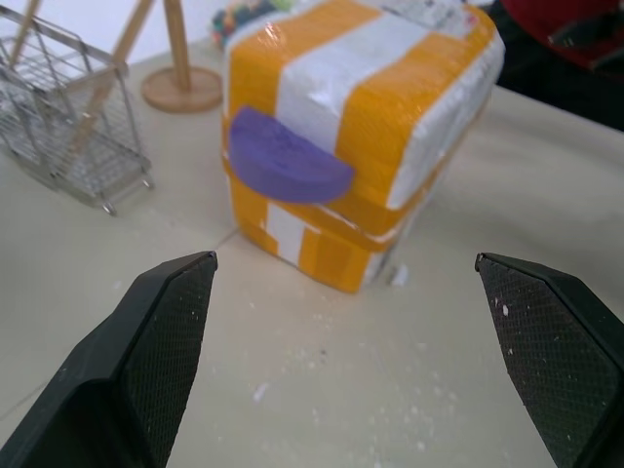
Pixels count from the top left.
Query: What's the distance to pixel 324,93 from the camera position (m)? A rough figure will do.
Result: 0.24 meters
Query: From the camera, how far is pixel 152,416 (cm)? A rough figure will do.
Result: 7 centimeters
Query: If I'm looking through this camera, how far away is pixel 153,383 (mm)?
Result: 66 millimeters
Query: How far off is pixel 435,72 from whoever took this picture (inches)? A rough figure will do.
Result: 10 inches
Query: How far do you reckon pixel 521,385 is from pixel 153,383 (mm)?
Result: 74 millimeters
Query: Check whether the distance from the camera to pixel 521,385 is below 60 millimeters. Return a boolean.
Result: false
